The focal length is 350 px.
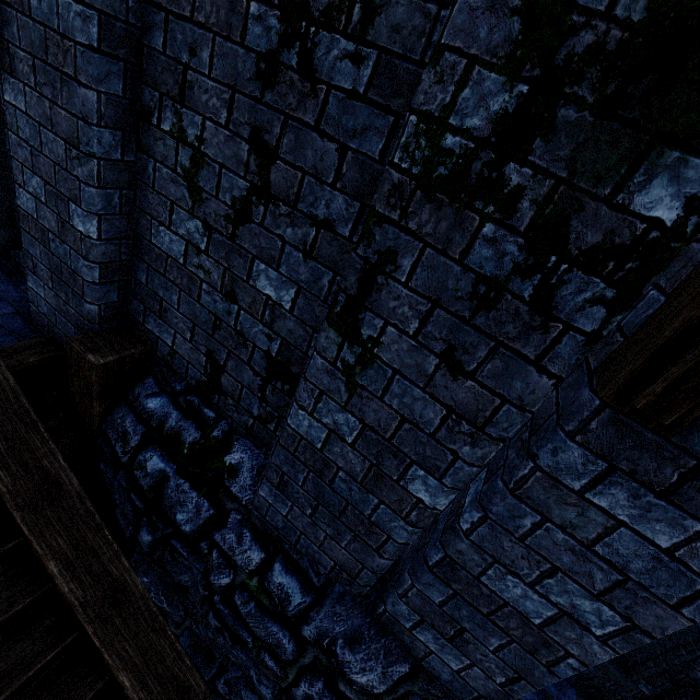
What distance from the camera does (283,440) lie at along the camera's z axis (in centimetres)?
215

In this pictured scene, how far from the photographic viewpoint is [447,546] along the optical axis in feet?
5.93

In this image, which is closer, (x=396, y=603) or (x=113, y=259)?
(x=396, y=603)

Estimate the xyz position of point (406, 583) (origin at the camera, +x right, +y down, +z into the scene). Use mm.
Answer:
(331, 1371, 2055)

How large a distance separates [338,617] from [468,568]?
109 cm

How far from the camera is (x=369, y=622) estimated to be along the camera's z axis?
2.29m

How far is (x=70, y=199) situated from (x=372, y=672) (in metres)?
3.74

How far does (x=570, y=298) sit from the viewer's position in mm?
1187

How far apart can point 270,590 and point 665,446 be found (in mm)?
2446

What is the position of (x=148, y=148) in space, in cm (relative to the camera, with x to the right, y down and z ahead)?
(-134, -134, 233)

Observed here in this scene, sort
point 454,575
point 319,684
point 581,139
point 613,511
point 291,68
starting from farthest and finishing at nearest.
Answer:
1. point 319,684
2. point 454,575
3. point 291,68
4. point 613,511
5. point 581,139

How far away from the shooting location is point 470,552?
173 centimetres

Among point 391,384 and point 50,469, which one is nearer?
point 391,384

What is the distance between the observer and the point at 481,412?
147cm

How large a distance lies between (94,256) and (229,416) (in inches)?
60.9

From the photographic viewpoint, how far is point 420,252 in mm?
1383

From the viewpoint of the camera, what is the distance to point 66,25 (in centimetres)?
193

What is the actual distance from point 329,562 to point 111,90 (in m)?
3.25

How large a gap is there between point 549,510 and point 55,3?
11.7 ft

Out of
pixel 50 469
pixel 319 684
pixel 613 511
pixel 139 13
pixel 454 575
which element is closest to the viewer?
pixel 613 511

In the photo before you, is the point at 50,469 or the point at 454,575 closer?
the point at 454,575

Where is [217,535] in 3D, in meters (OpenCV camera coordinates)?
(-0.98, 1.37, 2.59)

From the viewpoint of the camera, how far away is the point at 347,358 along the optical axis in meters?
1.72
